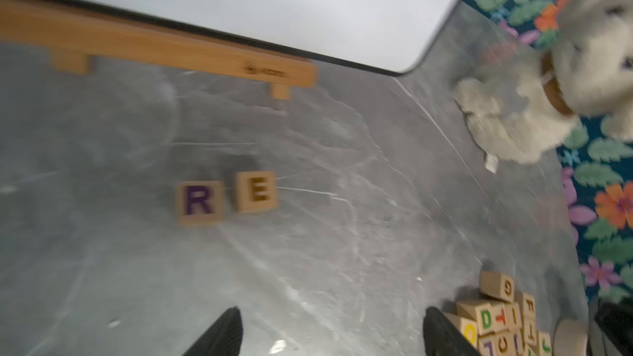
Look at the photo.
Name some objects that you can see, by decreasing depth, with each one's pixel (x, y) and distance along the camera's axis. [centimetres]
wooden letter block: [527, 301]; 34.5 cm
wooden letter block: [530, 330]; 33.5 cm
wooden letter block: [514, 318]; 32.3 cm
wooden letter block: [499, 286]; 32.3 cm
wooden letter block: [498, 311]; 30.9 cm
wooden letter block: [480, 311]; 29.3 cm
wooden letter block: [256, 191]; 19.8 cm
wooden letter block: [199, 203]; 17.7 cm

